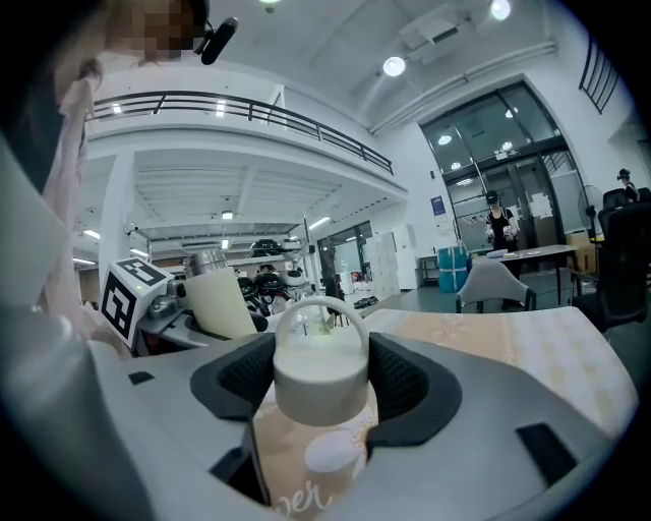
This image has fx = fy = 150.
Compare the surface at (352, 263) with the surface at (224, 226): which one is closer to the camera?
surface at (224, 226)
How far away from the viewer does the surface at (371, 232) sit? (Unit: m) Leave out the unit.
5.2
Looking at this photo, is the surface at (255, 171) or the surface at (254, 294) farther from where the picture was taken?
surface at (255, 171)
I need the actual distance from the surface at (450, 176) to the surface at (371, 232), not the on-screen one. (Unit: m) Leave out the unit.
2.9
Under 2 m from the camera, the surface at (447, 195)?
no
